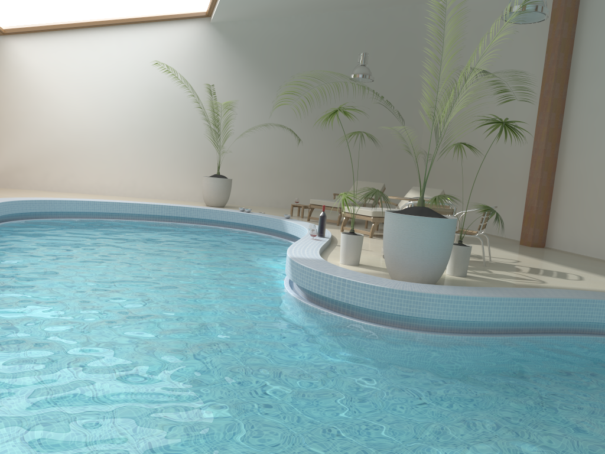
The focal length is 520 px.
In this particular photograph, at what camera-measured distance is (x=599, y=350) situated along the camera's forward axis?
416cm

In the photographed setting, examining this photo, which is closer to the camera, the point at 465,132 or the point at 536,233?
the point at 536,233

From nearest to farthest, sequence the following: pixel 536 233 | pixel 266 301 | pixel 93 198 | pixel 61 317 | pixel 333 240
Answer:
pixel 61 317 → pixel 266 301 → pixel 333 240 → pixel 536 233 → pixel 93 198

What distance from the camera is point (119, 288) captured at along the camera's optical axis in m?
4.71

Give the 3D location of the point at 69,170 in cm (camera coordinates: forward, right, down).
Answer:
(1163, -517, -125)

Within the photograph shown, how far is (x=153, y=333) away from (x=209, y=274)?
81.9 inches

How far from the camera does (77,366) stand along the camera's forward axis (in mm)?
2915

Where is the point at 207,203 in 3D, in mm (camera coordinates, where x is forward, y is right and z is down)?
(11505, -2082, -512)

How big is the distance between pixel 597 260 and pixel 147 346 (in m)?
7.36

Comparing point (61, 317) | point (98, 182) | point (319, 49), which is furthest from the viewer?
point (319, 49)

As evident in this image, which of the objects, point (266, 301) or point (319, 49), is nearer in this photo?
point (266, 301)

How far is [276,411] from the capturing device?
260cm

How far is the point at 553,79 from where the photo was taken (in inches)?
351

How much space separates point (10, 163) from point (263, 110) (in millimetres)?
5688

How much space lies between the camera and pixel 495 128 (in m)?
5.62

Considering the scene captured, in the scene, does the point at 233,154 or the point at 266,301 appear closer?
the point at 266,301

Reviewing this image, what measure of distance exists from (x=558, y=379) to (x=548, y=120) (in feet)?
22.1

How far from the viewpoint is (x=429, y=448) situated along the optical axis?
238cm

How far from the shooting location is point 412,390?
3.02m

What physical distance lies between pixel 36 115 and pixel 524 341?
10878 millimetres

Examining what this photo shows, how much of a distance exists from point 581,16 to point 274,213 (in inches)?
262

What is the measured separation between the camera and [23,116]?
11.3 m

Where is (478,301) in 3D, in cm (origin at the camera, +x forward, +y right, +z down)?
(419, 141, 60)
